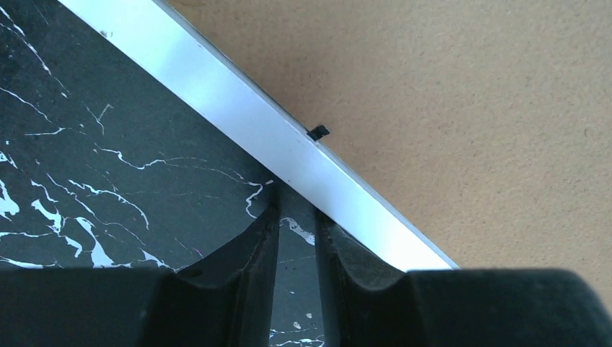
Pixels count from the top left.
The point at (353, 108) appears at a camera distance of 10 centimetres.
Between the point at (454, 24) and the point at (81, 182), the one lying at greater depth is the point at (81, 182).
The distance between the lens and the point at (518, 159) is 12 centimetres.
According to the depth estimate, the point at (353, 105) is 10 centimetres from the camera.
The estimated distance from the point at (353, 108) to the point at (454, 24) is 4 centimetres.
